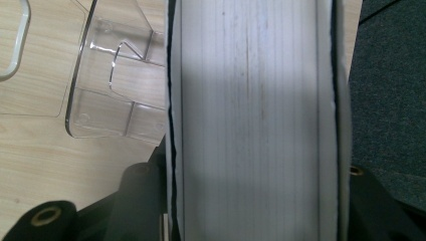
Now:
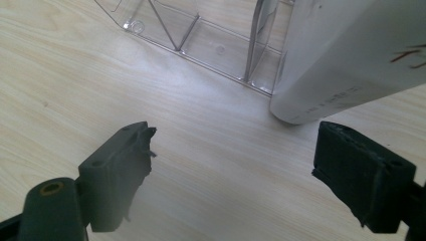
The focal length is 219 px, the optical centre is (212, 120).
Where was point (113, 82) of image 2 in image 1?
[74, 170]
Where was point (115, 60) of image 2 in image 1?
[71, 150]
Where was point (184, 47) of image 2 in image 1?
[128, 129]
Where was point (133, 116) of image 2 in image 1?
[100, 195]
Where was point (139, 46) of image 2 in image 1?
[89, 134]
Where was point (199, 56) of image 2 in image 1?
[142, 135]
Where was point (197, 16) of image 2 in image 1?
[133, 100]
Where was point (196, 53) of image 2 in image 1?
[139, 133]
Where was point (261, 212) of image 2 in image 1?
out of view
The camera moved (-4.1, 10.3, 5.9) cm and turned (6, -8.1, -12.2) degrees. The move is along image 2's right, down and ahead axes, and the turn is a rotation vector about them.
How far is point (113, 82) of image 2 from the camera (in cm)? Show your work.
In image 1: (74, 170)
Lens distortion: small
Without the rotation = (74, 170) rotated by (-6, 8.1, 12.2) degrees = (102, 164)
Shift in y = 164 - 82 = 82 px
Pixels from centre = 164 - 120 = 44 px
Depth = (focal length * move down - pixels from centre * move ahead) / shift = (219 * 10.3 - 44 * 5.9) / 82 = (2255.7 - 259.6) / 82 = 1996.1 / 82 = 24.3 cm
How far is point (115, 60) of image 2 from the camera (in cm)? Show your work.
In image 1: (71, 150)
Lens distortion: small
Without the rotation = (71, 150) rotated by (-6, 8.1, 12.2) degrees = (105, 145)
Shift in y = 145 - 60 = 85 px
Pixels from centre = 145 - 120 = 25 px
Depth = (focal length * move down - pixels from centre * move ahead) / shift = (219 * 10.3 - 25 * 5.9) / 85 = (2255.7 - 147.5) / 85 = 2108.2 / 85 = 24.8 cm
